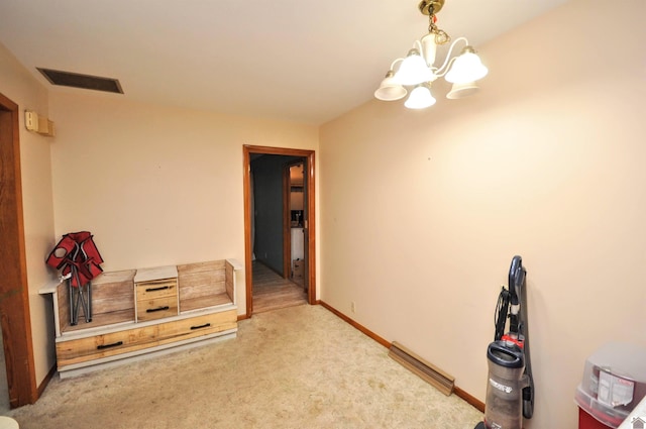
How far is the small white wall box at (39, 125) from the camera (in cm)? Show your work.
Edges: (24, 119), (54, 128)
True span: about 25.9 cm
Apparent span = sqrt((54 - 24)^2 + (128 - 119)^2) = 31 px
Focal length: about 280 px
Distance from the camera = focal length * true span / apparent span = 280 * 25.9 / 31 = 233.9 cm
